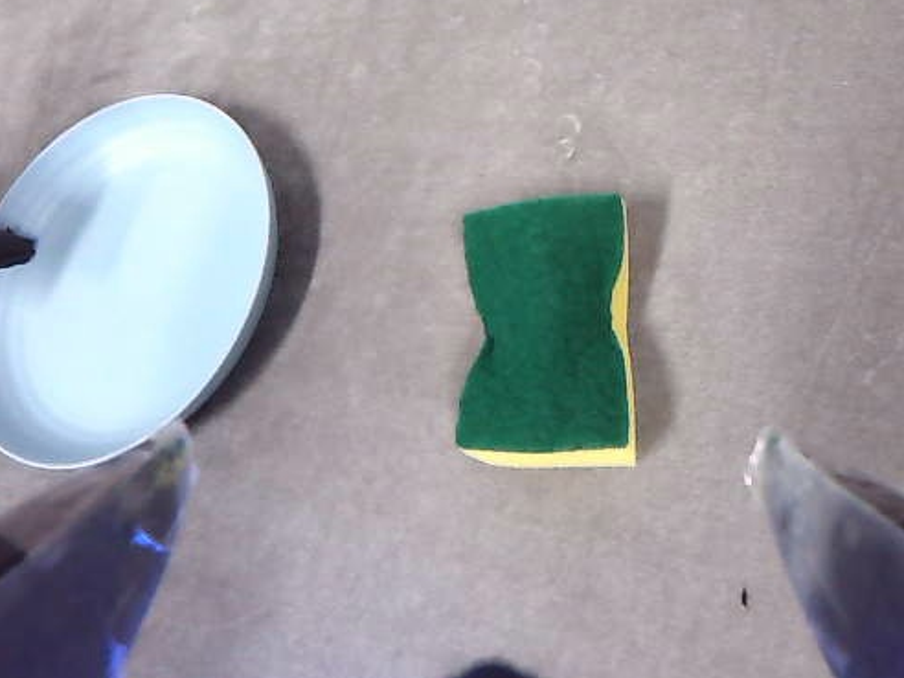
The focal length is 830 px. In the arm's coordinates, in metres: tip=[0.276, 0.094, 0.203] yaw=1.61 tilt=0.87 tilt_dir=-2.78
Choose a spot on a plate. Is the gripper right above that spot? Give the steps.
Plate: pixel (118, 285)
Where the gripper would land: (661, 582)
Offset right in the image ≈ -0.270 m
Offset up in the image ≈ 0.156 m
Image right, in the arm's axes = (cos(yaw), sin(yaw)) = (cos(1.61), sin(1.61)) = (-0.039, 0.999)
Image up, in the arm's axes = (-sin(yaw), cos(yaw)) = (-0.999, -0.039)
Move = offset right · image right + offset up · image up = -0.270 · (-0.039, 0.999) + 0.156 · (-0.999, -0.039) = (-0.145, -0.276) m
New position = tip + move = (0.276, 0.094) + (-0.145, -0.276) = (0.131, -0.182) m
Length of the move = √((-0.145)² + (-0.276)²) = 0.312 m
Lined up (within 0.02 m)? 0.312 ≥ 0.02, so no
